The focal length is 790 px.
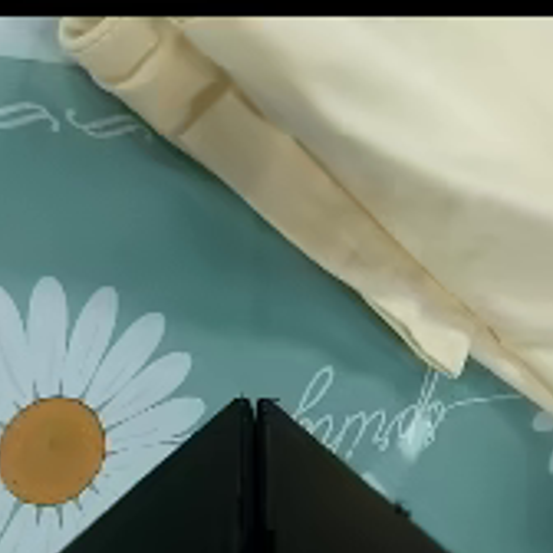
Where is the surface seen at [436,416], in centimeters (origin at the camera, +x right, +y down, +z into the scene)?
(7.5, 6.5, 36.9)

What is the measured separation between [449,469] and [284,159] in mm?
169

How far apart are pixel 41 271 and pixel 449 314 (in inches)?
7.35

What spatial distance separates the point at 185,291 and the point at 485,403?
17.5cm

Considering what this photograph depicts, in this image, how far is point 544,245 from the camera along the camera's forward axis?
0.357m

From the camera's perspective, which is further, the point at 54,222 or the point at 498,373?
the point at 498,373

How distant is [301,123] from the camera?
0.982ft

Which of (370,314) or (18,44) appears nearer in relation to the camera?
(18,44)

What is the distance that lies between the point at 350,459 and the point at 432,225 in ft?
0.348

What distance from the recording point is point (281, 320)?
0.318 metres

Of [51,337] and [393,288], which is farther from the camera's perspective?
[393,288]

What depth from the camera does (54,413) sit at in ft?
0.875

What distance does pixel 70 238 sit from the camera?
269 millimetres

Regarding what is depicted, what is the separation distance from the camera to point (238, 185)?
30.5 cm

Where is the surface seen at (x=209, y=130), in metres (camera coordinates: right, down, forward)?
(-0.025, -0.054, 0.296)

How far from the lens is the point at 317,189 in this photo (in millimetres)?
324

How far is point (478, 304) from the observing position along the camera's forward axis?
36.6cm

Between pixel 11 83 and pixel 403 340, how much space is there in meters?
0.196

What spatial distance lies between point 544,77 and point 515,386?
15.0 cm

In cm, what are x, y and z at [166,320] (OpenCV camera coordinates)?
(-4.0, 1.6, 29.0)

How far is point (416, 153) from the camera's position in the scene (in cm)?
31.2
